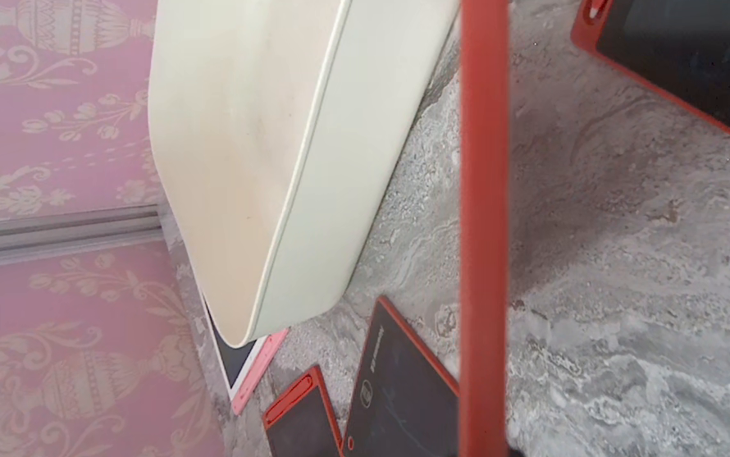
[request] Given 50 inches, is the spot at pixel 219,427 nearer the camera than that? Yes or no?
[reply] Yes.
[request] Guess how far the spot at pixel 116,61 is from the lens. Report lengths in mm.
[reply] Around 696 millimetres.
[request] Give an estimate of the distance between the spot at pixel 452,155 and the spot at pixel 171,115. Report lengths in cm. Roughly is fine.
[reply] The distance is about 32 centimetres.
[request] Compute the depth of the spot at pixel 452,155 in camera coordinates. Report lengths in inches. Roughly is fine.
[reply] 12 inches.
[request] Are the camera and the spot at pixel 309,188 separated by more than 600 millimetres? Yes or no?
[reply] No.
